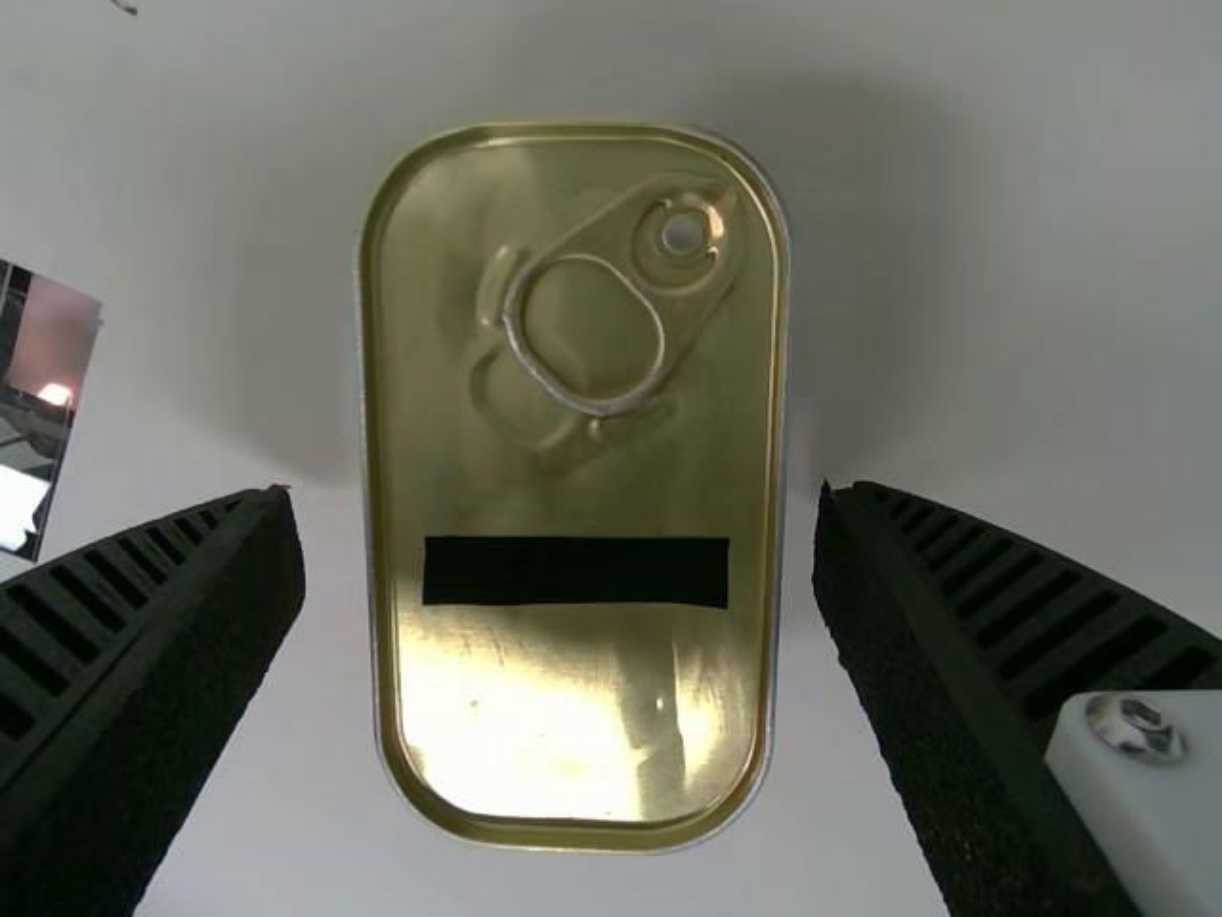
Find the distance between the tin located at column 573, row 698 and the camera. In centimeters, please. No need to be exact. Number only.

11

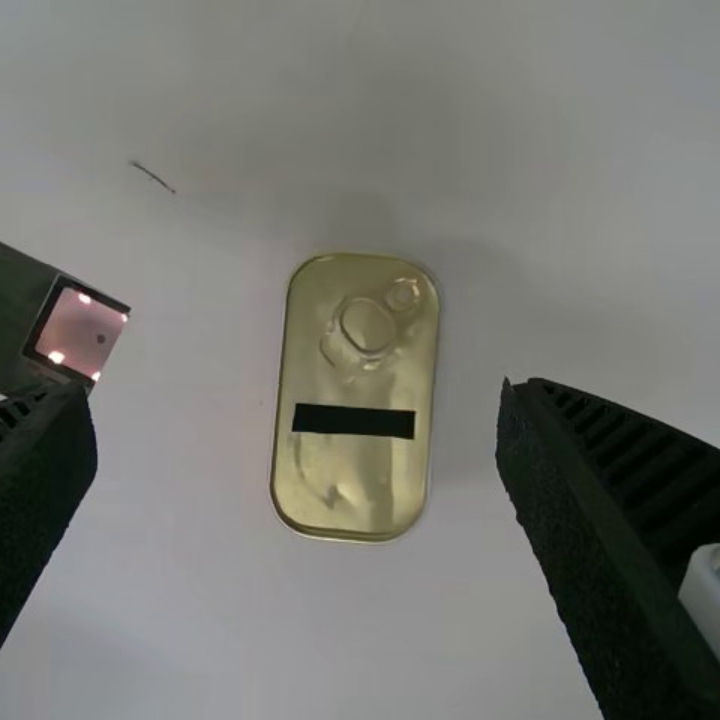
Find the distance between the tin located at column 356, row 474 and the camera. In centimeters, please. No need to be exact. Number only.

26

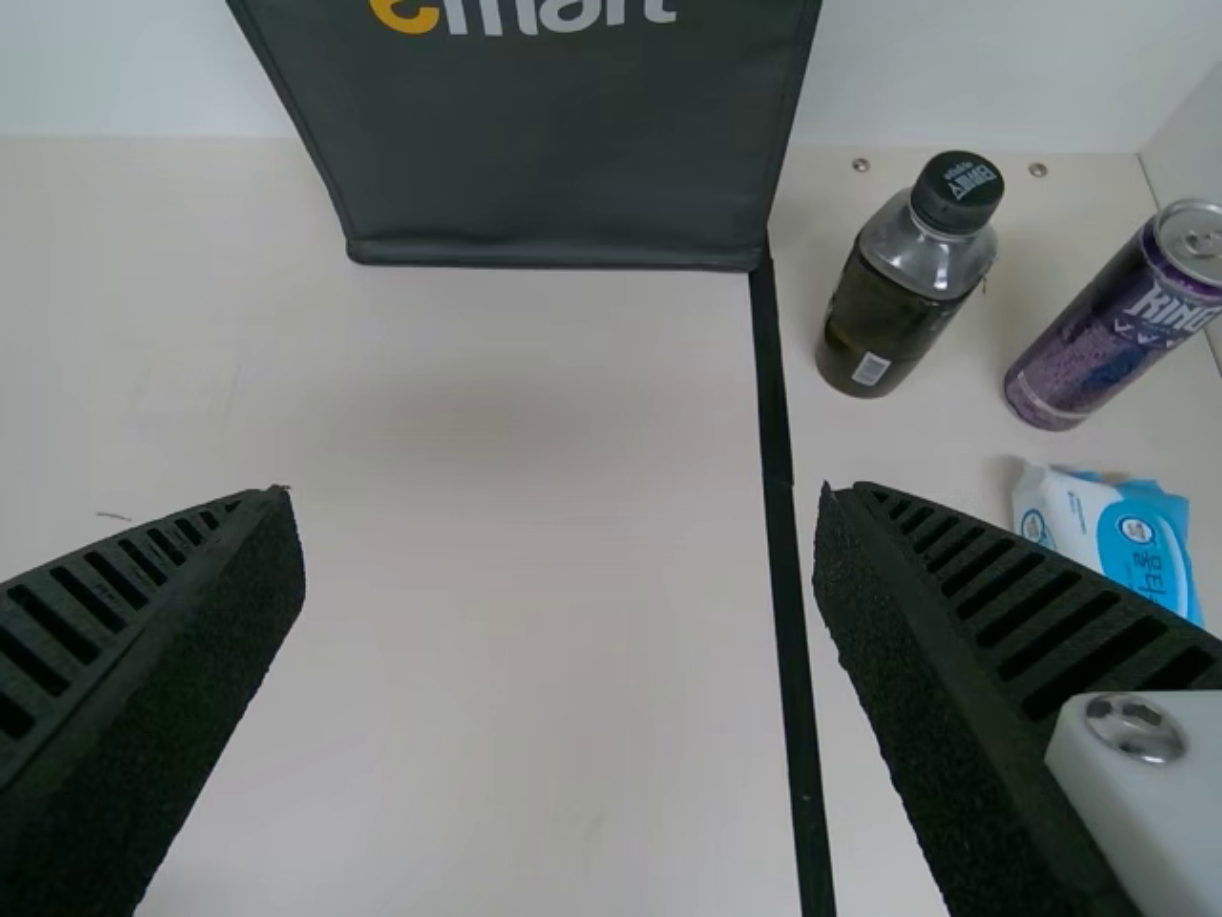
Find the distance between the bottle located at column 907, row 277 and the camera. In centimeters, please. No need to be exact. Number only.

40

